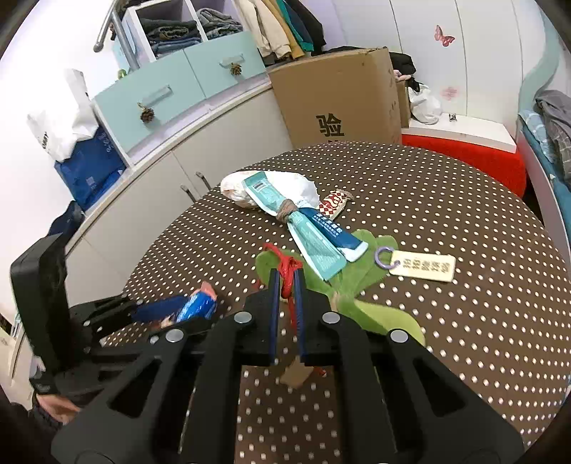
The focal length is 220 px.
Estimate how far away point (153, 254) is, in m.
0.296
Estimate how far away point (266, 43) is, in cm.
77.2
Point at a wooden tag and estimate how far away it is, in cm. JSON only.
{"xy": [424, 268], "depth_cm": 14.9}
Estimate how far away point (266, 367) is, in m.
0.141
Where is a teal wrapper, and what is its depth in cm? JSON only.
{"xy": [314, 236], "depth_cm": 19.5}
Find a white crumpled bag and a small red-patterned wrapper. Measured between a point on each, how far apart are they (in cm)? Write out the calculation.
White crumpled bag: pixel (289, 184), depth: about 24.8 cm
Small red-patterned wrapper: pixel (333, 205), depth: about 23.2 cm
Offset in the image plane: about 5.4 cm
Depth offset = 24.8 - 23.2 = 1.6 cm
Straight-line distance = sqrt(offset in the image plane^2 + depth offset^2) = sqrt(5.4^2 + 1.6^2) = 5.6 cm
